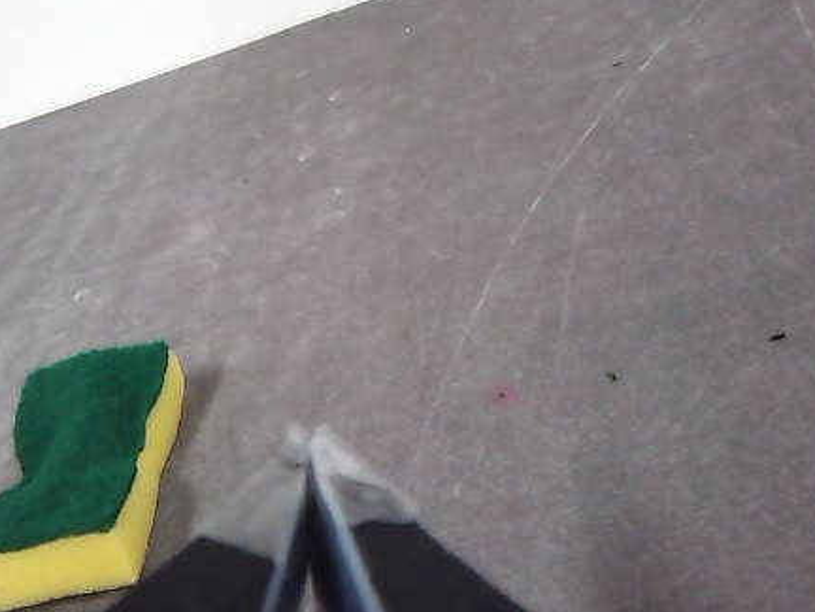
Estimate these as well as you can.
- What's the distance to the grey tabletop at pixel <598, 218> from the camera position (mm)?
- ~360mm
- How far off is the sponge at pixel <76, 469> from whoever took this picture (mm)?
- ~295mm
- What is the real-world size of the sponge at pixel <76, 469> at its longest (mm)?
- ~110mm
